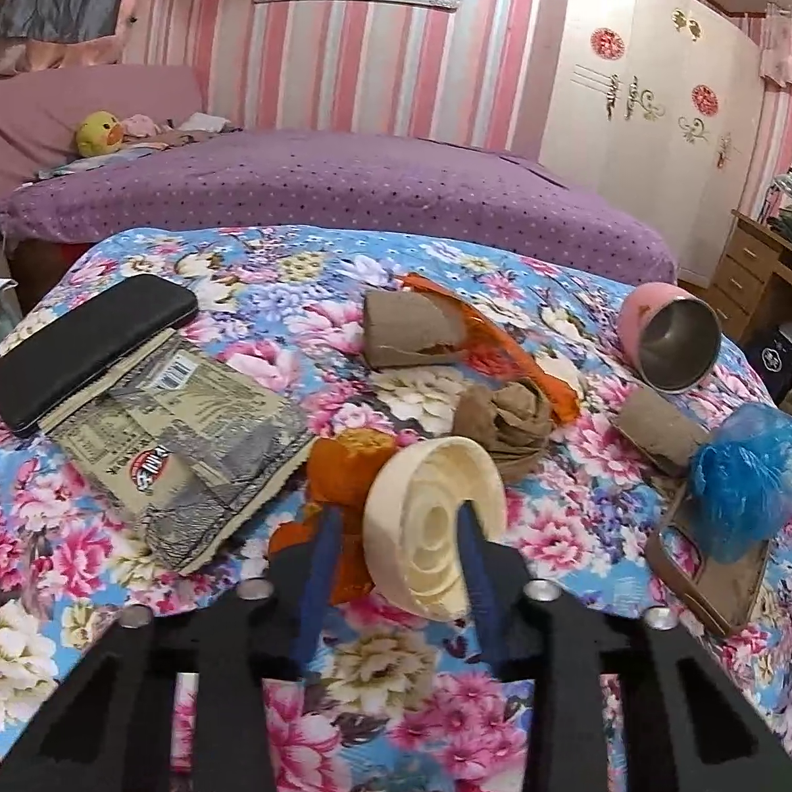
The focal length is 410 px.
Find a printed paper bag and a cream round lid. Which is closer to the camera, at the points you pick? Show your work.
Printed paper bag: pixel (180, 450), depth ≈ 15.5 cm
Cream round lid: pixel (430, 523), depth ≈ 12.8 cm
Depths: 12.8 < 15.5
Closer to the camera: cream round lid
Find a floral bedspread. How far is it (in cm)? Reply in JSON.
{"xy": [397, 687], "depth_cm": 11.1}
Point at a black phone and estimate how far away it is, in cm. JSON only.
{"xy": [88, 352], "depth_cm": 18.8}
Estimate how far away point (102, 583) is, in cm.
11.5
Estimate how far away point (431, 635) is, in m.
0.13
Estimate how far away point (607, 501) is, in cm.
17.9
